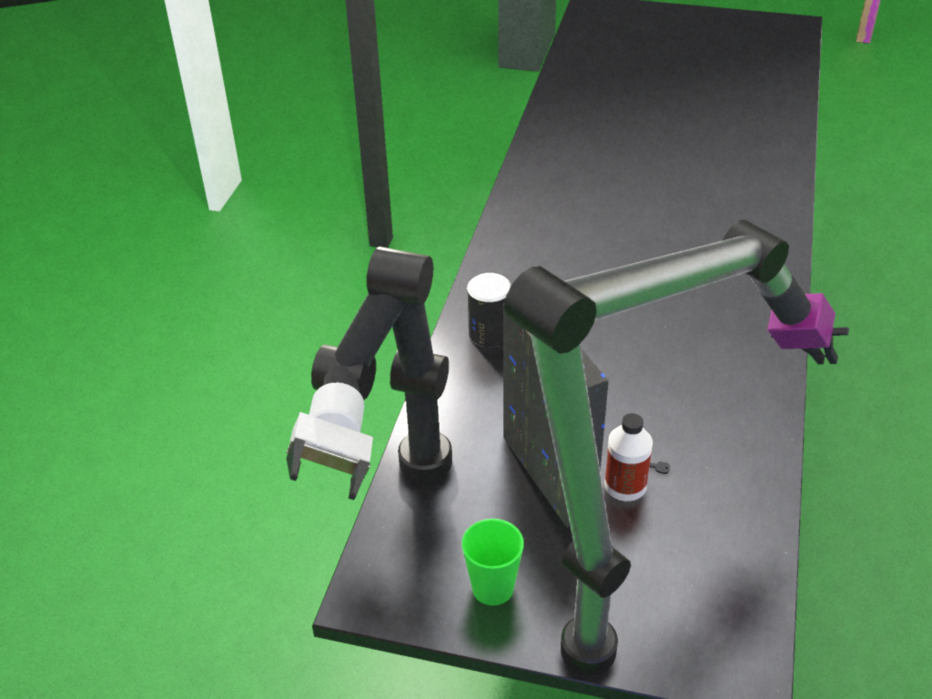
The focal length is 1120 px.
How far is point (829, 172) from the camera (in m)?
3.424
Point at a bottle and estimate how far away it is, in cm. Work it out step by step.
Position in the image: (628, 460)
Edges: (607, 454), (650, 459)
Size in pixels = sqrt((650 - 607)^2 + (459 - 454)^2) = 43 px
Physical size ≈ 6.2 cm
Distance from the camera = focal length * physical size / size in pixels = 1120 * 6.2 / 43 = 161.5 cm
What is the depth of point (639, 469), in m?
1.626
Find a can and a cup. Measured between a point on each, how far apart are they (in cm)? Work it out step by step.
Can: at (487, 308), depth ≈ 186.3 cm
Cup: at (492, 551), depth ≈ 155.4 cm
Offset in the image plane ≈ 34.6 cm
Depth offset = 186.3 - 155.4 = 30.9 cm
Distance = sqrt(offset in the image plane^2 + depth offset^2) = sqrt(34.6^2 + 30.9^2) = 46.4 cm
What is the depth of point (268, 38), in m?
4.145
